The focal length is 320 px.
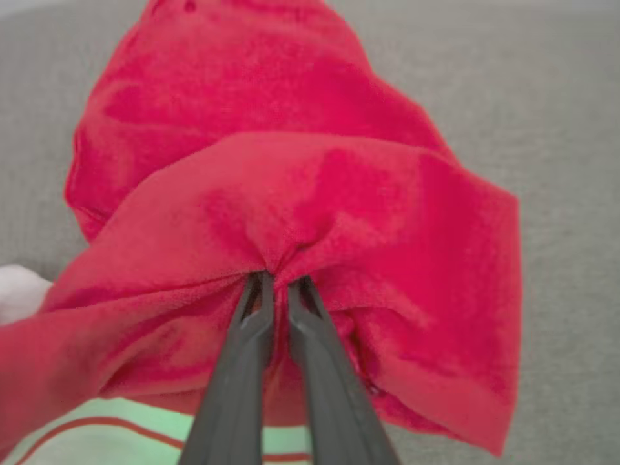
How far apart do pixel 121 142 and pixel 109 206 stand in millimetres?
40

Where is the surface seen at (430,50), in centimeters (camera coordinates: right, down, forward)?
(9.0, -13.6, 24.0)

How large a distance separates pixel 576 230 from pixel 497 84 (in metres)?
0.113

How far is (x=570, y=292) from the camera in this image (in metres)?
0.185

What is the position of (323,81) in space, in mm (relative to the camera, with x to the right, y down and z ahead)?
(9, -101, 210)

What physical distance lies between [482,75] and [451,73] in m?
0.023

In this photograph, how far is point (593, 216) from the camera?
0.662 feet

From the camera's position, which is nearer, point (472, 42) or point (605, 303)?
point (605, 303)

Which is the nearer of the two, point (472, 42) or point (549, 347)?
point (549, 347)

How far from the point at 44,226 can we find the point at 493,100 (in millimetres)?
308

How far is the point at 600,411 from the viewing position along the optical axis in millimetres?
168

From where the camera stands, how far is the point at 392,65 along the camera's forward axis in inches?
9.15

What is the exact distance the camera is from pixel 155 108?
192 millimetres

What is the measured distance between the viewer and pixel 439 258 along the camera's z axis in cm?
15.3

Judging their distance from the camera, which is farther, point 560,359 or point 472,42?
point 472,42

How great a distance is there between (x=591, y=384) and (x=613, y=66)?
0.238 meters

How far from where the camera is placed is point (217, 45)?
212mm

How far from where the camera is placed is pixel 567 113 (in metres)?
0.228

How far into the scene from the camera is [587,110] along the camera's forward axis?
230 mm

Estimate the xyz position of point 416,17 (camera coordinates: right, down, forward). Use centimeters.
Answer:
(8.4, -17.1, 25.2)

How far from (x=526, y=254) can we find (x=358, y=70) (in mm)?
151
